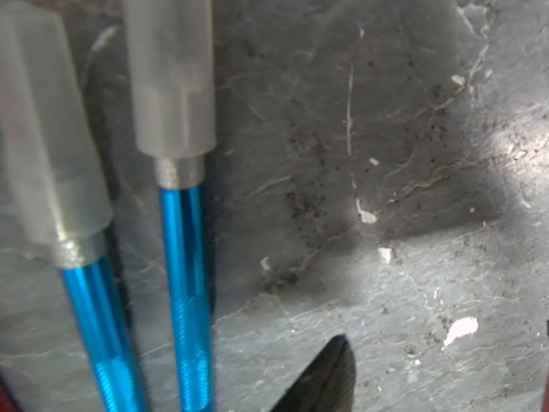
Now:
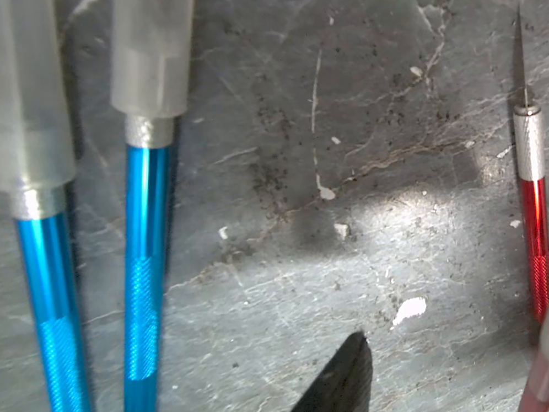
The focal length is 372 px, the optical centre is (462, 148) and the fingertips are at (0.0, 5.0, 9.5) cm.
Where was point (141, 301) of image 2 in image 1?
[189, 339]
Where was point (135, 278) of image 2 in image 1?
[181, 318]
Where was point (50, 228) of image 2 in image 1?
[93, 273]
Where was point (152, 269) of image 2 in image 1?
[197, 307]
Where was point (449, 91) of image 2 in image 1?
[496, 99]
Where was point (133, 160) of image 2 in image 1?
[166, 202]
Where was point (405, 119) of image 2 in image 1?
[448, 133]
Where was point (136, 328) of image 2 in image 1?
[187, 365]
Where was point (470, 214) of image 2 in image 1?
[522, 229]
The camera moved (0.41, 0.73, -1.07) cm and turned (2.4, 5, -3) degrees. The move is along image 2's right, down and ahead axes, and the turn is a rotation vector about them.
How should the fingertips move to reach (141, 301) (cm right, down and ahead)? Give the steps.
Same point in image 1: (189, 339)
Lens distortion: small
Corrected for the turn = (189, 339) rotated by (-2.4, -5, 3) degrees = (117, 357)
Shift in y = 357 - 301 = 56 px
Pixels from centre = 357 - 148 = 209 px
Depth = (focal length · move down - pixels from centre · move ahead) / shift = (372 · 0.73 - 209 · (-1.07)) / 56 = (271.56 - (-223.63)) / 56 = 495.19 / 56 = 8.8 cm
Right of the camera ≈ -7.6 cm
Down from the camera ≈ 3.4 cm
Offset = (right, down, depth) - fingertips = (-7.6, 3.4, 8.8) - (0.0, 5.0, 9.5) = (-7.6, -1.6, -0.7) cm
Between the fingers? no
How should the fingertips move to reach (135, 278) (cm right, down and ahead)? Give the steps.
Same point in image 1: (181, 318)
Lens distortion: small
Corrected for the turn = (181, 318) rotated by (-2.4, -5, 3) degrees = (109, 334)
Shift in y = 334 - 278 = 56 px
Pixels from centre = 334 - 148 = 186 px
Depth = (focal length · move down - pixels from centre · move ahead) / shift = (372 · 0.73 - 186 · (-1.07)) / 56 = (271.56 - (-199.02)) / 56 = 470.58 / 56 = 8.4 cm
Right of the camera = (x - centre x) · depth / focal length = (135 - 462) · 8.4 / 372 = -7.4 cm
Down from the camera = (y - centre y) · depth / focal length = (278 - 148) · 8.4 / 372 = 2.9 cm
Offset = (right, down, depth) - fingertips = (-7.4, 2.9, 8.4) - (0.0, 5.0, 9.5) = (-7.4, -2.1, -1.1) cm
Between the fingers? no
